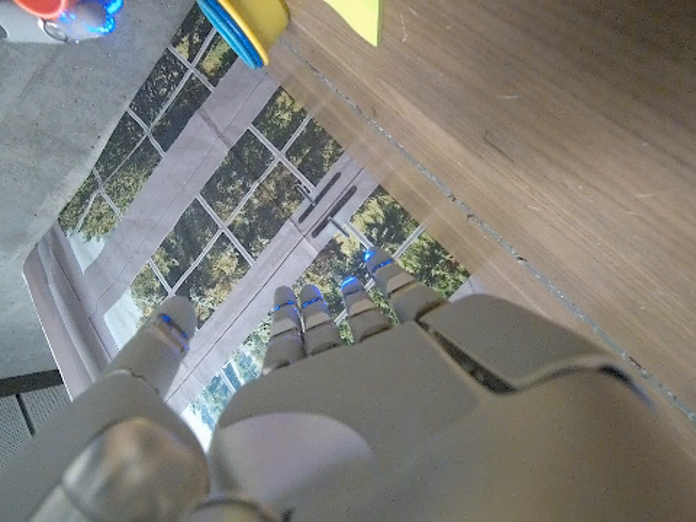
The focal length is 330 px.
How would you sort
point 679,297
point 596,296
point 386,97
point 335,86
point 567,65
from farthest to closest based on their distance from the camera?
point 335,86
point 386,97
point 596,296
point 679,297
point 567,65

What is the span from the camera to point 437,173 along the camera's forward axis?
0.33 m

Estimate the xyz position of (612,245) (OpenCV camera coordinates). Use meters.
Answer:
(0.142, -0.007, 0.193)

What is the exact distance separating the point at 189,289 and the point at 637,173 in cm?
75.5

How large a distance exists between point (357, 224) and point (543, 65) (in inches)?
19.82

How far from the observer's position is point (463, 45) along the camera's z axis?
0.17m

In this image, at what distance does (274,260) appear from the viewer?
0.67 m

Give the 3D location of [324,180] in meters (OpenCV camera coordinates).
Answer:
(-0.053, -0.151, 0.668)

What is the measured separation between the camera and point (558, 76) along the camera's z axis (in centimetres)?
13.6

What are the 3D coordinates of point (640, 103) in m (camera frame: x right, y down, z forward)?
(0.096, -0.048, 0.120)

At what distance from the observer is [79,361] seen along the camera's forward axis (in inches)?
29.80

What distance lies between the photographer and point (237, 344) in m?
0.66

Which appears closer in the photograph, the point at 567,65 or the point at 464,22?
the point at 567,65

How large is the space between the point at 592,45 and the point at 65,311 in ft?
3.65

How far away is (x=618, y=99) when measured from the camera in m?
0.12

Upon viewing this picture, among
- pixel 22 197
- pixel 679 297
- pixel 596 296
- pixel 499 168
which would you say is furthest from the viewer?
pixel 22 197

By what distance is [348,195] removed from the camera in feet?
2.13

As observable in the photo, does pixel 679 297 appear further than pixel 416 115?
No

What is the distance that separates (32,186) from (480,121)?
114.9 centimetres

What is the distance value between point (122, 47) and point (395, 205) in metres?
0.79

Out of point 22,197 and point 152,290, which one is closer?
point 152,290

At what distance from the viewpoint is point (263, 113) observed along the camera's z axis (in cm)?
73.4

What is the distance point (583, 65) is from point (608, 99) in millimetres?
14
